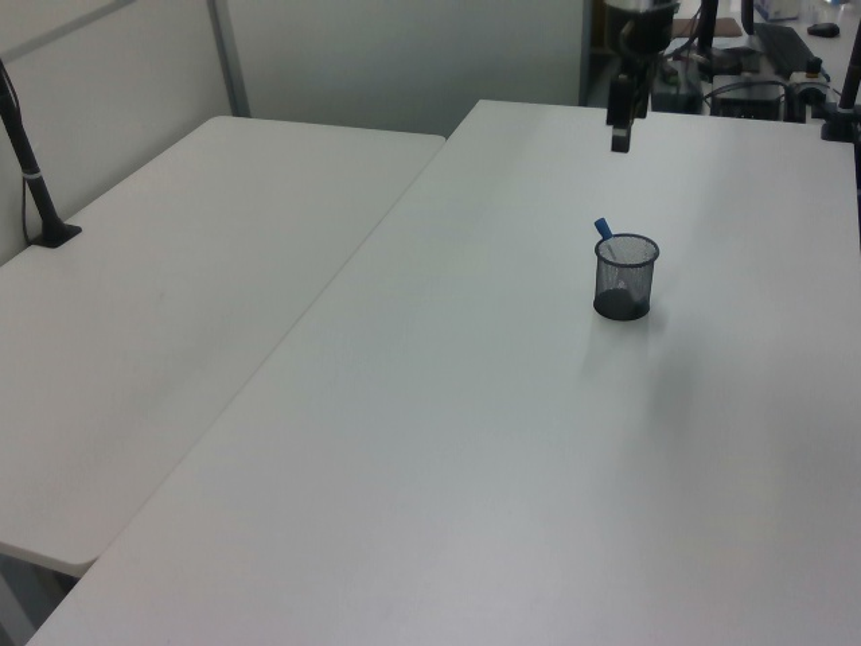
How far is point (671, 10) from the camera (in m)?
0.916
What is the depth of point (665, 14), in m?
0.909
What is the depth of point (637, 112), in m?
1.058
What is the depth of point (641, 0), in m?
0.883
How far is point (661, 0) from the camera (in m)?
0.884
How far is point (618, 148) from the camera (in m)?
0.991
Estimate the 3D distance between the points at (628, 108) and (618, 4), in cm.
11.2
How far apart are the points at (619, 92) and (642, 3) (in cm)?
9.6
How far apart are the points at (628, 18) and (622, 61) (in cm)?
4.9
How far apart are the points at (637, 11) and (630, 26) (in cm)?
1.7
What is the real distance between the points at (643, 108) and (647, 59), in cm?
8.5
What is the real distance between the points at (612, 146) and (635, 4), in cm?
16.7
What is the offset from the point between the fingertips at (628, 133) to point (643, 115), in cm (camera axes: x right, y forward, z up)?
2.5, 2.3, 3.0
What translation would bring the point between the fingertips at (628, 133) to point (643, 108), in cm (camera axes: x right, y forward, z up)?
2.3, 1.8, 3.7
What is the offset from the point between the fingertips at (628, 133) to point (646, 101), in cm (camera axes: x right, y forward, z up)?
2.5, 1.0, 4.3
